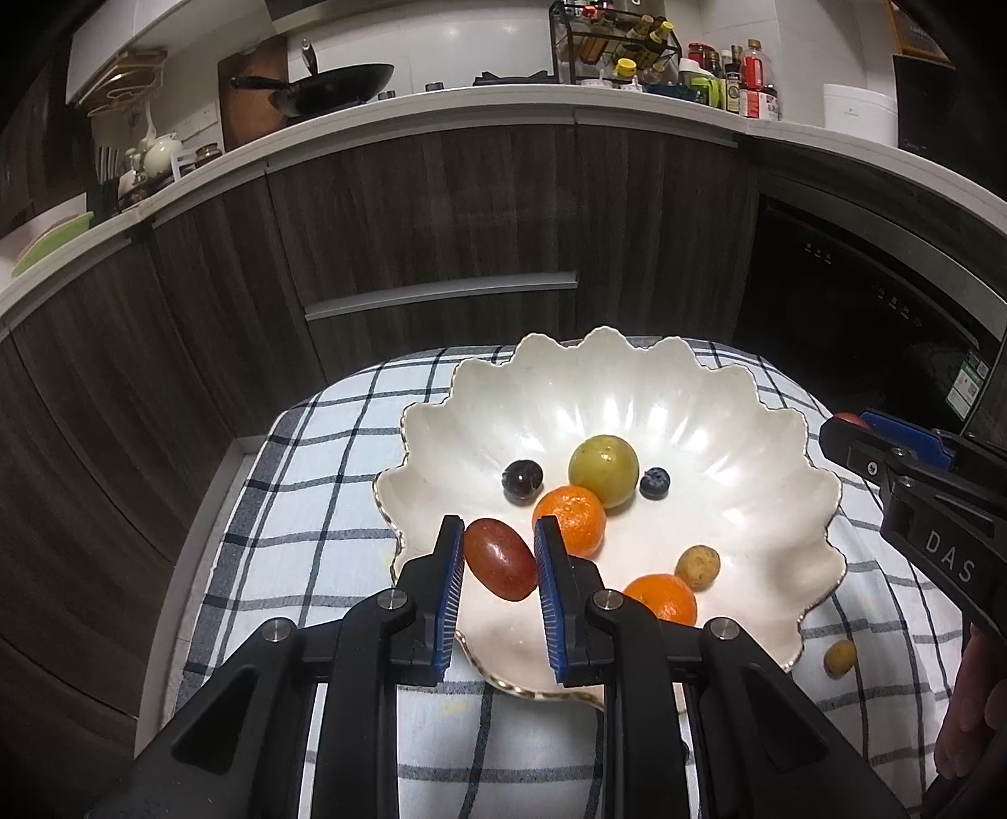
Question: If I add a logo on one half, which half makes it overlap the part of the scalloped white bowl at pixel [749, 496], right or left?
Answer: Right

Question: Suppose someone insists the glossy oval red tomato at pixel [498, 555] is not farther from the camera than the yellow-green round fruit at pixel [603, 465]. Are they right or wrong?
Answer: Right

